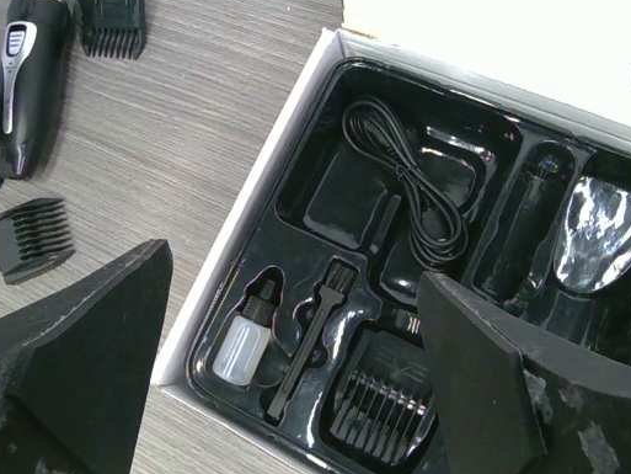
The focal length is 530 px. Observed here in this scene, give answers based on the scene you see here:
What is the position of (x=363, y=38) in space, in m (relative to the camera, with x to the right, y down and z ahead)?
(0.025, -0.103, 0.276)

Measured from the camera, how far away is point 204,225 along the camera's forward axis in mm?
337

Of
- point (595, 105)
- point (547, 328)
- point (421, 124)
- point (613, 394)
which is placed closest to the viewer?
point (613, 394)

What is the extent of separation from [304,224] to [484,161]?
0.106 metres

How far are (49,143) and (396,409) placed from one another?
0.294 meters

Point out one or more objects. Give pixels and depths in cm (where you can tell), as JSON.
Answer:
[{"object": "small white bottle", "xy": [238, 346], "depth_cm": 26.7}, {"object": "brush", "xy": [314, 333], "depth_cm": 26.1}, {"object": "coiled cable", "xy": [411, 190]}]

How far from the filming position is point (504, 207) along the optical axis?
26.1cm

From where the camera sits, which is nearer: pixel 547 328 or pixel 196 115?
pixel 547 328

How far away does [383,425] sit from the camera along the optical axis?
252 mm

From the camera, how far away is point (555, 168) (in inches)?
10.27

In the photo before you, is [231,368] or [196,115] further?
[196,115]

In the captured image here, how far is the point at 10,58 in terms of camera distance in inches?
13.22

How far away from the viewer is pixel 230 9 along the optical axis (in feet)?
1.193

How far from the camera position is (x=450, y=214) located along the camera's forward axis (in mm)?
281

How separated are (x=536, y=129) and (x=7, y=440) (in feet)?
0.836

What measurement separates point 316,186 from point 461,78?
0.328 feet

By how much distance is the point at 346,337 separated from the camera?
26.0 cm

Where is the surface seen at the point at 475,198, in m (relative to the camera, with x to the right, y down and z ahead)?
(0.088, -0.021, 0.297)
